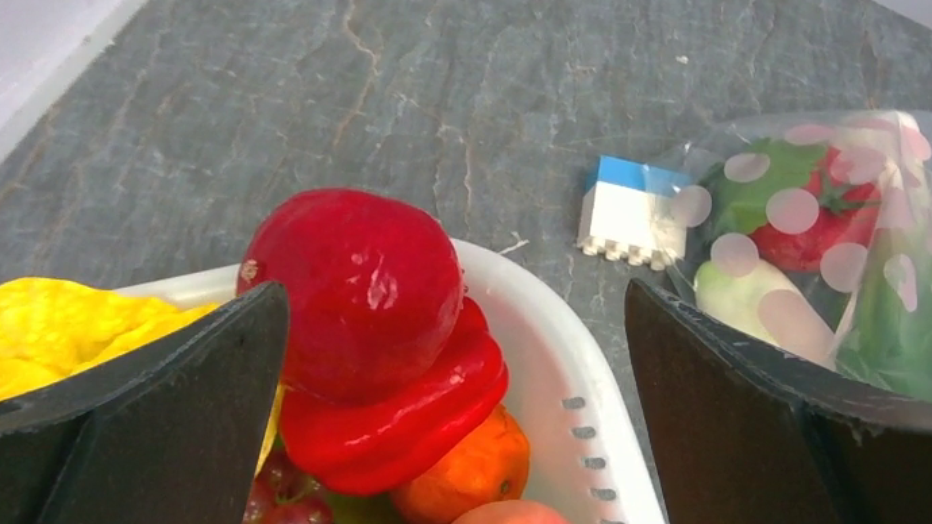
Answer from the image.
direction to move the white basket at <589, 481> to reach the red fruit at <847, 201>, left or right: right
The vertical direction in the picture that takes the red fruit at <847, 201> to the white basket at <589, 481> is down.
